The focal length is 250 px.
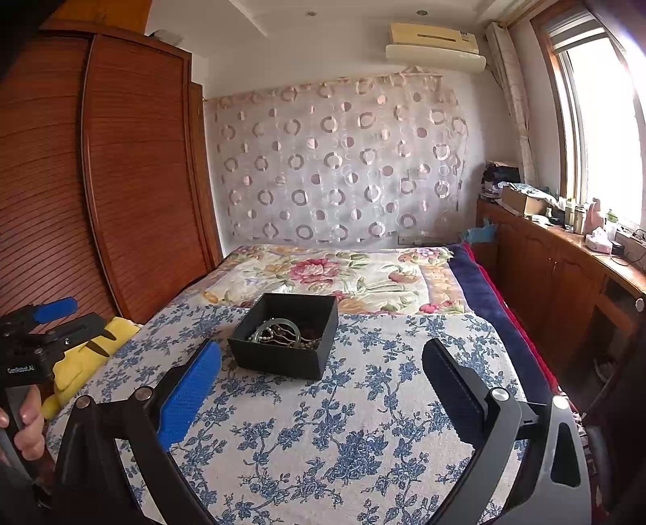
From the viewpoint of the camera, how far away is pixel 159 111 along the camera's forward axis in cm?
86.4

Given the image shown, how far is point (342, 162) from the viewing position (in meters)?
1.954

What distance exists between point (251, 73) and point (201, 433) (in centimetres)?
258.5

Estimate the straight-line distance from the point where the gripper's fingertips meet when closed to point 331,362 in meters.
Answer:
0.224

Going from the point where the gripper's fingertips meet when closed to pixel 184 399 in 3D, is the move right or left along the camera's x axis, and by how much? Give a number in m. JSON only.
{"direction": "left", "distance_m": 0.050}

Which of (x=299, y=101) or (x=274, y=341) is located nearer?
(x=274, y=341)

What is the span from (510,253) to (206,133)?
2.819 metres

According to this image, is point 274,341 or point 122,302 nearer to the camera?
point 274,341

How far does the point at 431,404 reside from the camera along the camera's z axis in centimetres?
24.4

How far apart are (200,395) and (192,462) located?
0.700 ft

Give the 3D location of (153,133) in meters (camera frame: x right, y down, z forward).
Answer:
(-0.826, -0.680, 0.867)

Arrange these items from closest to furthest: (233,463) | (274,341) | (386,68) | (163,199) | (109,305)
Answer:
1. (233,463)
2. (274,341)
3. (109,305)
4. (163,199)
5. (386,68)

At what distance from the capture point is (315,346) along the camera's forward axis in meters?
0.341

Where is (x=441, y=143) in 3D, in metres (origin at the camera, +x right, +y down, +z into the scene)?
(0.998, -1.076, 1.707)

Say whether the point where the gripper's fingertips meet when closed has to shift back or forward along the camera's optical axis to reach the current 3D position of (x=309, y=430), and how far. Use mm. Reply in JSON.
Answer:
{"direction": "forward", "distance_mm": 107}

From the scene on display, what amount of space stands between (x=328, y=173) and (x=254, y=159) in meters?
0.694

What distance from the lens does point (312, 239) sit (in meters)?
2.282

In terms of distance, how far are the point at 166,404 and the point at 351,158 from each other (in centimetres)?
214.2

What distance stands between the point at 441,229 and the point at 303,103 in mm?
1643

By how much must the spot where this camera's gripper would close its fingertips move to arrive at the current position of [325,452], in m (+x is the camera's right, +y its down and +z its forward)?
(0.003, 0.149, 0.079)

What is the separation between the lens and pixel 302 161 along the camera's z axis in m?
1.998

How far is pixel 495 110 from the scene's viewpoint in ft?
4.772

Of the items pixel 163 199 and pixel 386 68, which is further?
pixel 386 68

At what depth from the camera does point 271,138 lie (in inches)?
76.63

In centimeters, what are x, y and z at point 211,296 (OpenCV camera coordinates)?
(-48.4, 10.5, 101.2)

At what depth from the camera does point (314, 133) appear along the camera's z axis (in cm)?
188.2

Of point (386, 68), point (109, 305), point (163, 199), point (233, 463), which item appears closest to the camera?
point (233, 463)
